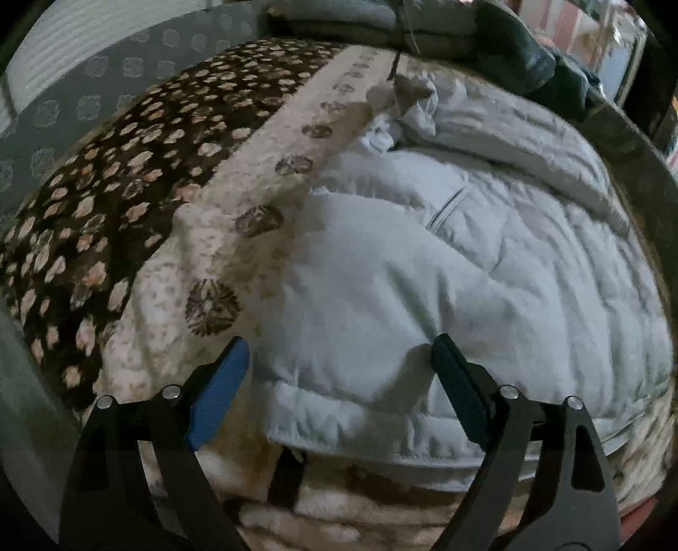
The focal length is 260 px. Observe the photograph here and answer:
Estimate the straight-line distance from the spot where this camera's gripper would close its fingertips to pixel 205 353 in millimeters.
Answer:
100

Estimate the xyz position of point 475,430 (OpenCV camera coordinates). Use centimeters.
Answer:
(4.3, 5.0, 6.3)

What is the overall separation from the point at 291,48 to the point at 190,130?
598 mm

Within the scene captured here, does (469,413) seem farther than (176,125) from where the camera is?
No

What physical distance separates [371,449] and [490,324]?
83 mm

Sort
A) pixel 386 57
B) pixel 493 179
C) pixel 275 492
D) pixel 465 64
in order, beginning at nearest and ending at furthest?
1. pixel 275 492
2. pixel 493 179
3. pixel 386 57
4. pixel 465 64

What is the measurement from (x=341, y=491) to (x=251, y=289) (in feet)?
0.519

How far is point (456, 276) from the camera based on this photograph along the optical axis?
12.9 centimetres

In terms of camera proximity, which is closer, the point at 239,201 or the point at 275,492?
the point at 275,492

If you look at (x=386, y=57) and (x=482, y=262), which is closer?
(x=482, y=262)

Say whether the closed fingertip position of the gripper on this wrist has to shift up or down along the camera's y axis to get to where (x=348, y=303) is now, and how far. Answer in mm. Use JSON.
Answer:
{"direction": "up", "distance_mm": 20}

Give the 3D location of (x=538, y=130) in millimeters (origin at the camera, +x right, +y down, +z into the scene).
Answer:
(272, -192, 239)

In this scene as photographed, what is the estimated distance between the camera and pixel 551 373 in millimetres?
100

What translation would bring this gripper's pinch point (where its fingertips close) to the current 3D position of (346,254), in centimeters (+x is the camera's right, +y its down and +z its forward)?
(0.4, -4.4, 0.3)

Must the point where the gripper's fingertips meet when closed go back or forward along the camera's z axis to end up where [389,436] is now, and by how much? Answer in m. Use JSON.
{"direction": "back", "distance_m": 0.034}

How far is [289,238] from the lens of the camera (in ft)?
0.748

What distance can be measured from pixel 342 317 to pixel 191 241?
17.7 cm

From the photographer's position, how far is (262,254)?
0.710 ft

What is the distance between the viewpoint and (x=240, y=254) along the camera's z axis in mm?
214

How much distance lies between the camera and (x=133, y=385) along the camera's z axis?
0.459ft

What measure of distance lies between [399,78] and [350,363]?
1.222 ft

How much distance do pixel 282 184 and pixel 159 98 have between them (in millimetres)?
524

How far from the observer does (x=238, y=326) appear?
0.176m

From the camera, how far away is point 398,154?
0.234 meters

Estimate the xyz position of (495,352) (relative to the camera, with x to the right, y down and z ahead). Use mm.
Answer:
(78, 40, 109)

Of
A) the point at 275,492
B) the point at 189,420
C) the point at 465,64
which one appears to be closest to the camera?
the point at 189,420

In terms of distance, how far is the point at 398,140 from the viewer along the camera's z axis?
0.272 m
